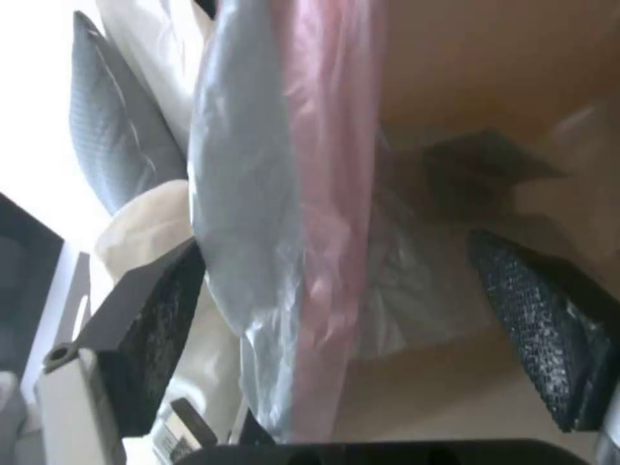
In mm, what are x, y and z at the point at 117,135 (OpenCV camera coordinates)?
(-300, -111, 480)

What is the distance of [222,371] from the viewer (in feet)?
1.287

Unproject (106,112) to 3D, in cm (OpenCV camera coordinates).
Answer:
(-31.4, -13.6, 47.5)

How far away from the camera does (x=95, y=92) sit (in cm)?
47.1

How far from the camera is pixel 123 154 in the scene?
19.04 inches

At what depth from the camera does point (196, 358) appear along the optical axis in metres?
0.384

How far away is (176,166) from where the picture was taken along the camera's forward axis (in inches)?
20.85

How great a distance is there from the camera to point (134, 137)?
1.616 ft

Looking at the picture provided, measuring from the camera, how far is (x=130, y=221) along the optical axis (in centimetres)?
36.0

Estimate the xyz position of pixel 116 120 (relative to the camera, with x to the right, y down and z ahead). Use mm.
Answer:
(-301, -128, 479)

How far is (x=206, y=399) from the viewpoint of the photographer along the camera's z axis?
15.07 inches

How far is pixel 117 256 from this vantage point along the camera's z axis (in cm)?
34.3
